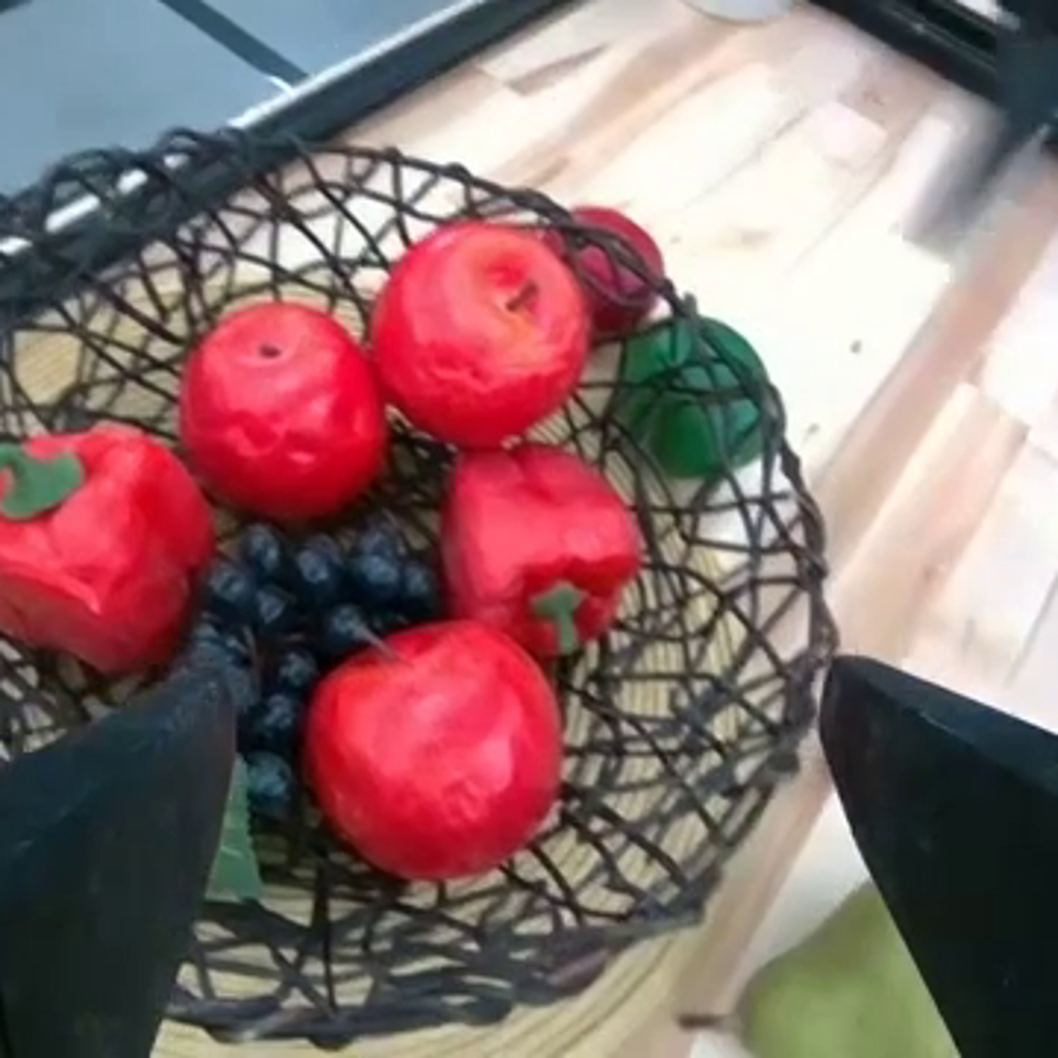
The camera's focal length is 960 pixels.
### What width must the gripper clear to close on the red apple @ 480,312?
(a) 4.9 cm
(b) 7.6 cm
(b) 7.6 cm

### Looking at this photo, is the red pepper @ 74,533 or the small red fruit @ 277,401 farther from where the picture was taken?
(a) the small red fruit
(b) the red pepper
(a) the small red fruit

